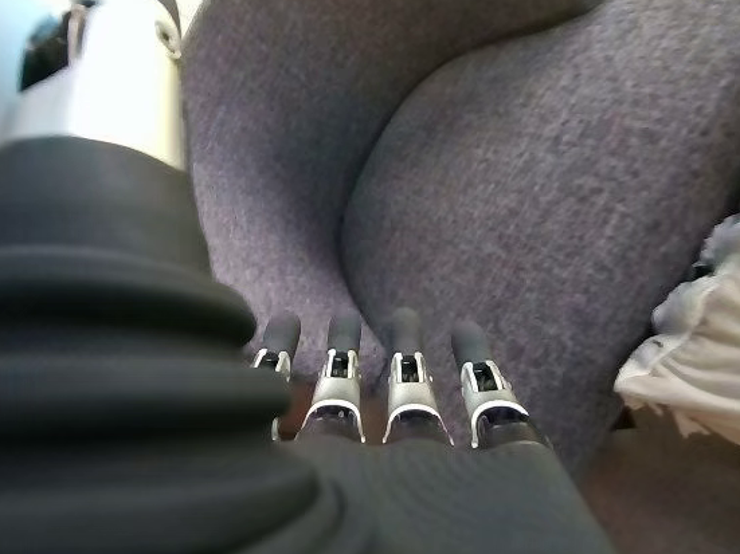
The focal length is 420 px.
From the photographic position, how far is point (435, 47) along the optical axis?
25.50 inches

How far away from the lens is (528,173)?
1.469 feet

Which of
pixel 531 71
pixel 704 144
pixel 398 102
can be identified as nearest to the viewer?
pixel 704 144

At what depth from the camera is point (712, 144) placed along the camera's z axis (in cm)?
35.2

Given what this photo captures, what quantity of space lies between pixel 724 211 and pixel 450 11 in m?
0.42

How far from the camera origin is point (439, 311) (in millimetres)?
487

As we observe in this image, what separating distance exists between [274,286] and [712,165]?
0.49m

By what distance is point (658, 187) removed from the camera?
0.36m

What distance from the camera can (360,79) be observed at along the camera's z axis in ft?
2.33

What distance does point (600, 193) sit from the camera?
379 millimetres

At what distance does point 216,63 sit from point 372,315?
18.78 inches

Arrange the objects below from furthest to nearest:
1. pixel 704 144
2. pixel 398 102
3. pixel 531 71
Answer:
pixel 398 102, pixel 531 71, pixel 704 144

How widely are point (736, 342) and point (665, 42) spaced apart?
0.871 ft

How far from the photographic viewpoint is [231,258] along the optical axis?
0.60m

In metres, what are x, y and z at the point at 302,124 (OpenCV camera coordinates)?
(-0.119, -0.269, 0.710)

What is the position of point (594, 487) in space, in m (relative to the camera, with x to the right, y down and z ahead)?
(0.321, 0.300, 0.651)

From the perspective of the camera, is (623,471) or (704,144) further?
(623,471)

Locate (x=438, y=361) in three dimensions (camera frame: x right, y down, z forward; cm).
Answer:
(7.4, 9.1, 46.7)

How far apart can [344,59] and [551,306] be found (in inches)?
21.04

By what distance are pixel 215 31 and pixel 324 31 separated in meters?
0.17

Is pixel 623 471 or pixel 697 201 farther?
pixel 623 471

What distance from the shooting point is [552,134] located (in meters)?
0.44

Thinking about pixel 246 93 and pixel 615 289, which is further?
pixel 246 93
